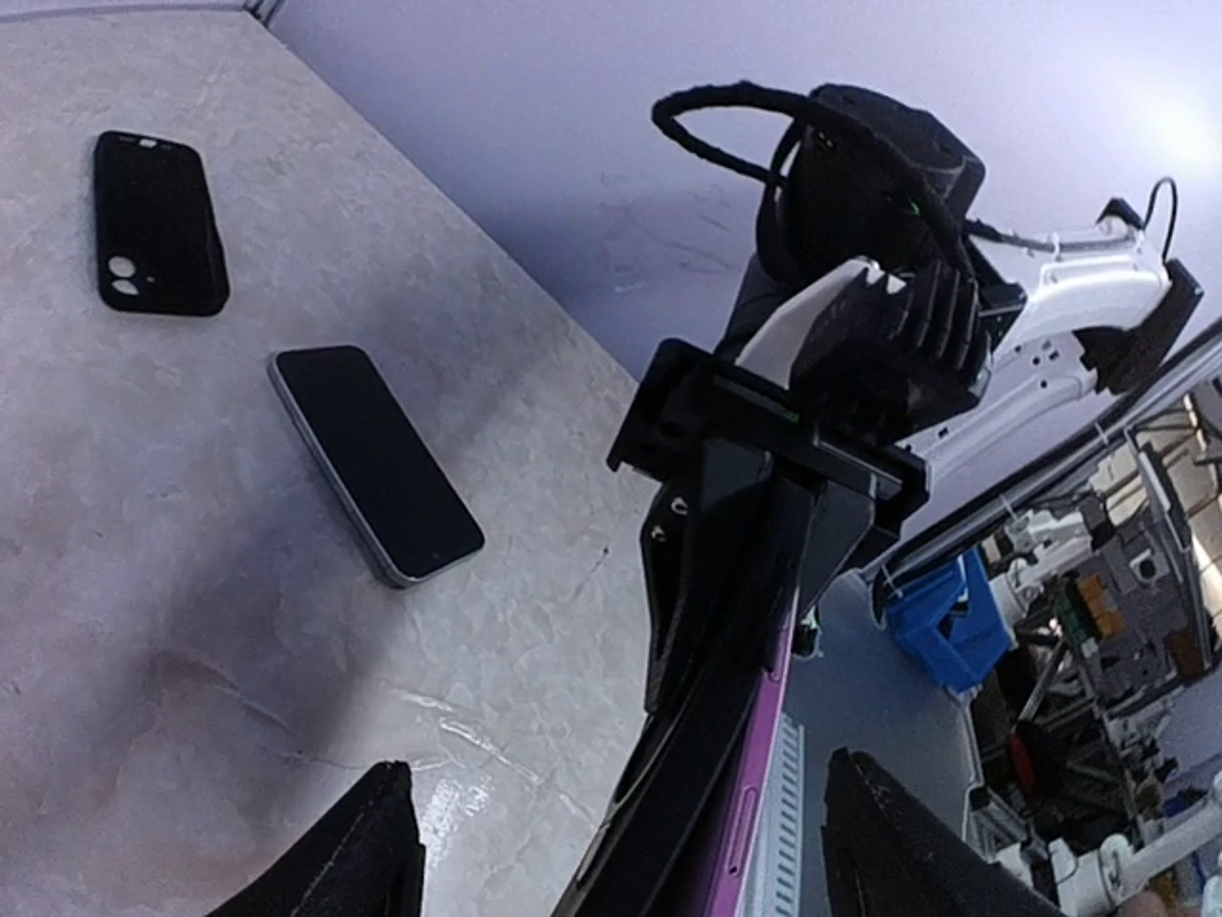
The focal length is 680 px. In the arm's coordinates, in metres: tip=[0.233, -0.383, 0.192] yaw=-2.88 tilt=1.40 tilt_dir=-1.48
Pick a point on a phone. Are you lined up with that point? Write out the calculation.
Phone: at (417, 526)
Where the gripper would land if it went straight down: (265, 902)
Offset right in the image ≈ 0.023 m
Offset up in the image ≈ 0.198 m
Image right, in the arm's axes = (cos(yaw), sin(yaw)) = (cos(-2.88), sin(-2.88)) = (-0.966, -0.259)
Image up, in the arm's axes = (-sin(yaw), cos(yaw)) = (0.259, -0.966)
Move = offset right × image right + offset up × image up = 0.023 × (-0.966, -0.259) + 0.198 × (0.259, -0.966) = (0.029, -0.197) m
Goal = tip + move = (0.233, -0.383) + (0.029, -0.197) = (0.262, -0.580) m
Length of the move = √(0.029² + (-0.197)²) = 0.199 m
Lined up (within 0.02 m)? 0.199 ≥ 0.02, so no
